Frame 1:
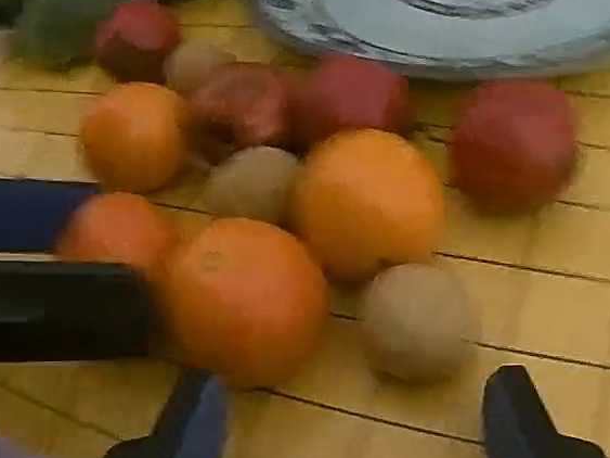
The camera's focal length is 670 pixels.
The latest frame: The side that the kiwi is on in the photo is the right.
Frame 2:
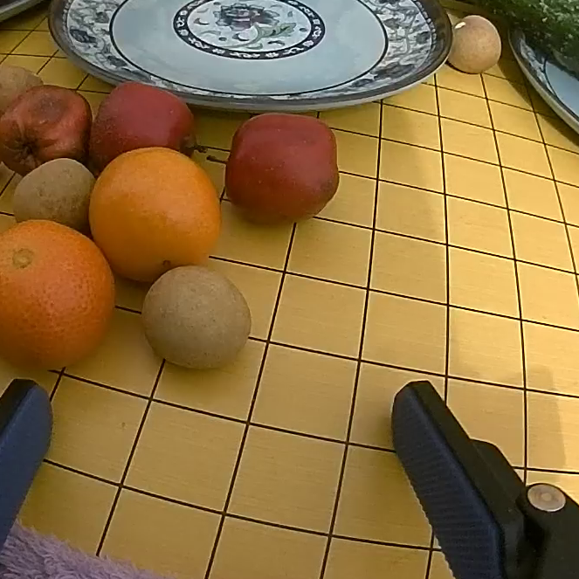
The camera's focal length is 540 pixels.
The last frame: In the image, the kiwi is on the left.
